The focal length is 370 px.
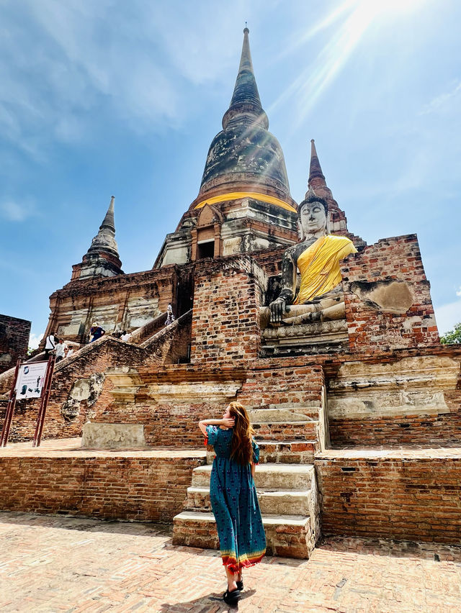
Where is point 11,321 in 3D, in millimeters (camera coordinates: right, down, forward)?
(-7829, 553, 13289)

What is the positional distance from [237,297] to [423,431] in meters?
2.74

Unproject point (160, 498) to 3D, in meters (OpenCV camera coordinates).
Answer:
(-0.61, 1.69, 3.26)

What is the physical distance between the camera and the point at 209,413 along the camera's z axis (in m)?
4.46

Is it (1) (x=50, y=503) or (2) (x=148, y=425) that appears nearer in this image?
(1) (x=50, y=503)

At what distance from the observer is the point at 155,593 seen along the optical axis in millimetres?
1930

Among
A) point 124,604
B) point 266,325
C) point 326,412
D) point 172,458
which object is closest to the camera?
point 124,604

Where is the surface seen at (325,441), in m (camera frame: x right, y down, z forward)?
(0.93, 1.32, 3.64)

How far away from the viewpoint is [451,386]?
12.6 ft

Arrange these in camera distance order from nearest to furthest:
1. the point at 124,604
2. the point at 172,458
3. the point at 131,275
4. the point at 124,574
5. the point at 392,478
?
the point at 124,604
the point at 124,574
the point at 392,478
the point at 172,458
the point at 131,275

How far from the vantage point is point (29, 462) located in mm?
3836

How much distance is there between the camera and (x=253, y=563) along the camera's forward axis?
81.0 inches

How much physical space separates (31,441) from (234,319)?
16.7 ft

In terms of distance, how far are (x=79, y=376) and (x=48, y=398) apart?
1.27 metres

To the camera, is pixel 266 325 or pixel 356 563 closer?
pixel 356 563

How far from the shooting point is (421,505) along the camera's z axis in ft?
8.70

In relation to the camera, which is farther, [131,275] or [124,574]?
[131,275]

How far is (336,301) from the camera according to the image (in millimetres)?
5410

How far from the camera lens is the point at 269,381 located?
4016 mm

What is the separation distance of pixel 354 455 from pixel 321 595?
124 centimetres

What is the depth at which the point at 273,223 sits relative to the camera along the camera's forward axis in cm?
1802

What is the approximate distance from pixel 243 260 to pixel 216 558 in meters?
4.04

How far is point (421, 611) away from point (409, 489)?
3.51 feet
